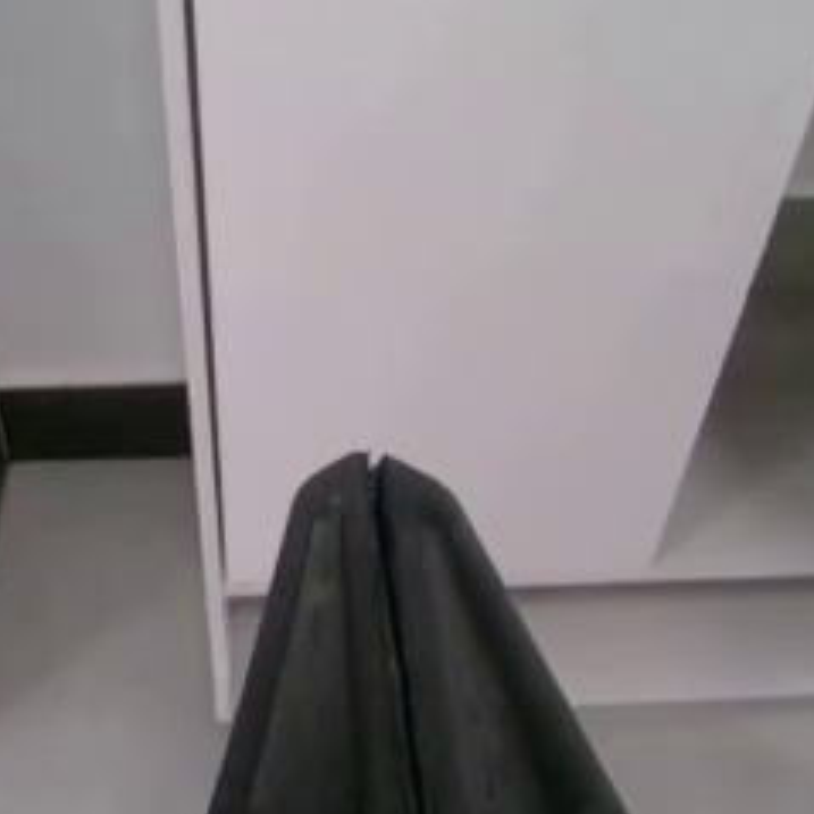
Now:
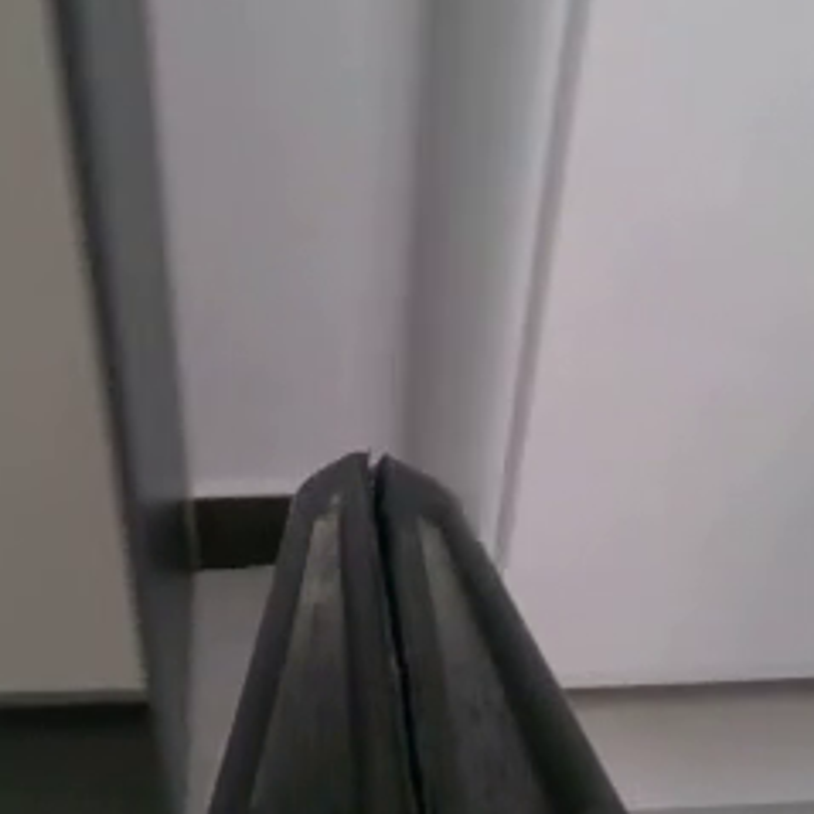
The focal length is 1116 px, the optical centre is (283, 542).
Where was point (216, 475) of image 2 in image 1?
[14, 366]
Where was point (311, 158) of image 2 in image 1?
[69, 24]
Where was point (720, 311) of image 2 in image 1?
[405, 207]
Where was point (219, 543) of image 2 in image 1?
[23, 434]
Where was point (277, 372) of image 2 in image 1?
[64, 257]
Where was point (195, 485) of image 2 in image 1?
out of view
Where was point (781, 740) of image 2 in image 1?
[562, 643]
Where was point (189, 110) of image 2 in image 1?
out of view
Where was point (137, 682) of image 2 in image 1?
out of view
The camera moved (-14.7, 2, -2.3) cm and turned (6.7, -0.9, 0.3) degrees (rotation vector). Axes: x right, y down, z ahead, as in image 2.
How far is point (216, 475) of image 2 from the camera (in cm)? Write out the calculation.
Match in image 1: (14, 366)
Lens distortion: small
Without the rotation = (14, 366) rotated by (-6.7, 0.9, -0.3) degrees = (35, 500)
Disparity in x = 35 - 216 = -181 px
Pixels from centre = 35 - 283 = -248 px
Depth = (focal length * move right - pixels from centre * move ahead) / disparity = (1116 * (-14.7) - (-248) * (-2.3)) / (-181) = (-16405.2 - 570.4) / (-181) = -16975.6 / (-181) = 93.8 cm
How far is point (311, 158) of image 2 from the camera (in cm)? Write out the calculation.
Match in image 1: (69, 24)
Lens distortion: small
Without the rotation = (69, 24) rotated by (-6.7, 0.9, -0.3) degrees = (94, 177)
Disparity in x = 94 - 311 = -217 px
Pixels from centre = 94 - 283 = -189 px
Depth = (focal length * move right - pixels from centre * move ahead) / disparity = (1116 * (-14.7) - (-189) * (-2.3)) / (-217) = (-16405.2 - 434.7) / (-217) = -16839.9 / (-217) = 77.6 cm
